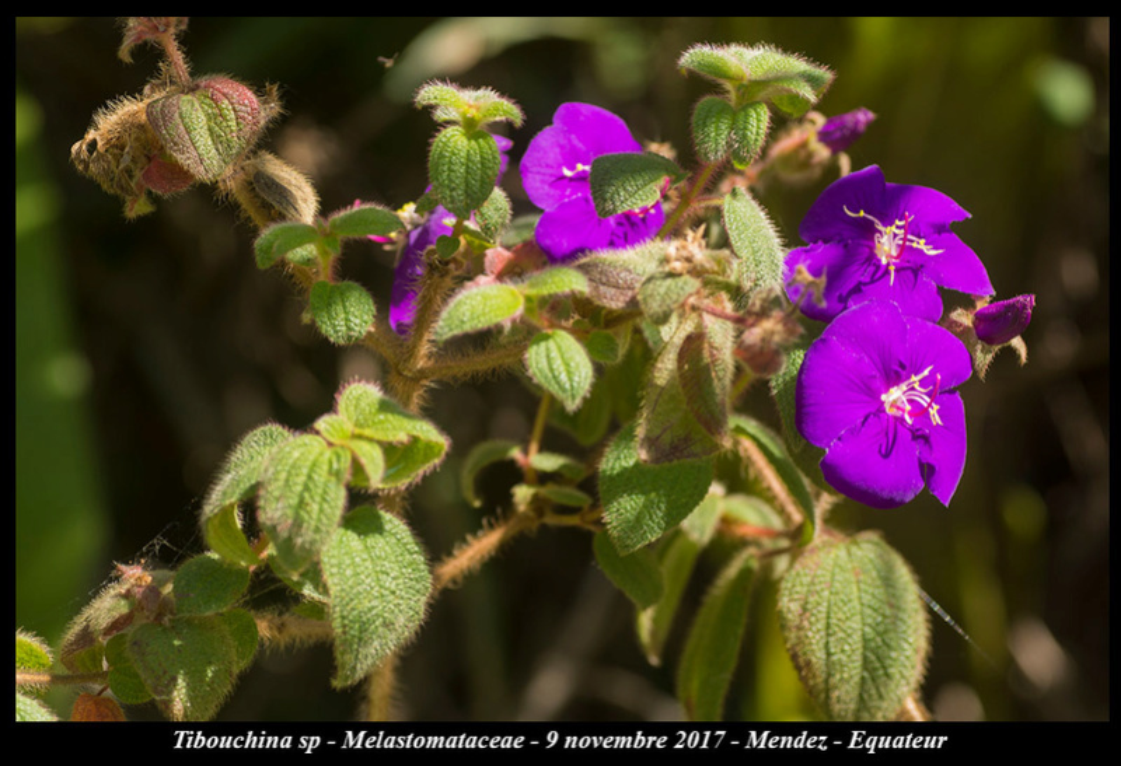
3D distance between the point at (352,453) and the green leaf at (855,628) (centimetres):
10.0
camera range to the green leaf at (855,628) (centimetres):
29.5
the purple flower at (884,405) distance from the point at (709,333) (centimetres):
3.8
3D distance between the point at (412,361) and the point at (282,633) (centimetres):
5.4
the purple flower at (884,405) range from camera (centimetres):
28.3
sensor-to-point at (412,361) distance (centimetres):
28.8
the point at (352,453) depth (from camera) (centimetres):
26.0
